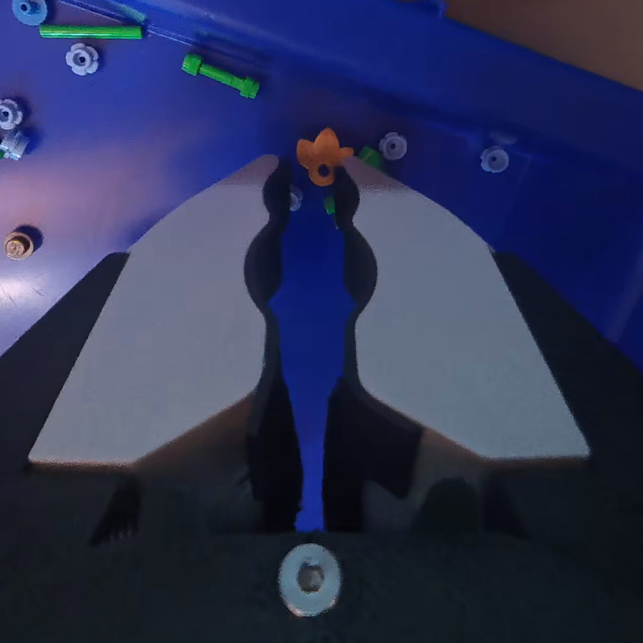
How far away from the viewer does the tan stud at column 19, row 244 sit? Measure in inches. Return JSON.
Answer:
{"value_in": 5.5}
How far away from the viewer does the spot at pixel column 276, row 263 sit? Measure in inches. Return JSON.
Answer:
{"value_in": 4.1}
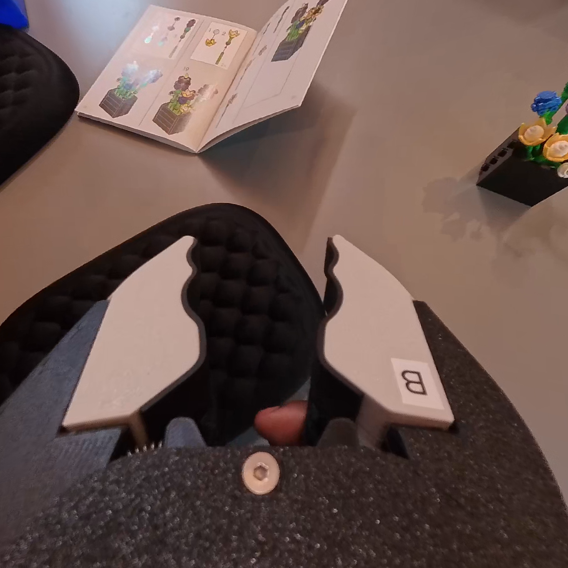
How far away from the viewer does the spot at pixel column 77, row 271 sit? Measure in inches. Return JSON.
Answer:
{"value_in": 6.7}
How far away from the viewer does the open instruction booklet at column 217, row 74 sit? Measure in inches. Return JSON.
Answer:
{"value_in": 8.6}
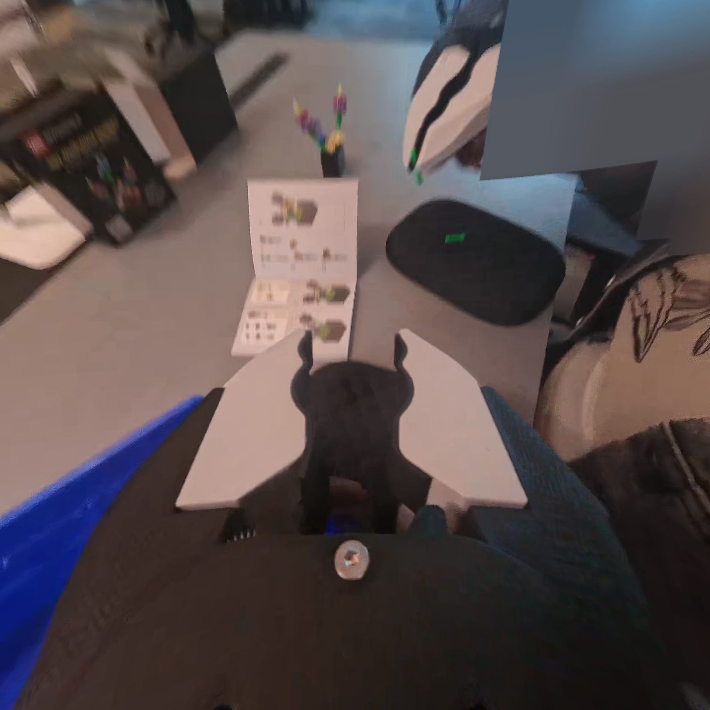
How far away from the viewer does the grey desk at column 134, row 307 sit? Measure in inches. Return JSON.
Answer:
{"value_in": 13.4}
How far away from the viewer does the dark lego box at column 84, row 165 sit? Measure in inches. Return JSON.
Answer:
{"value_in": 12.8}
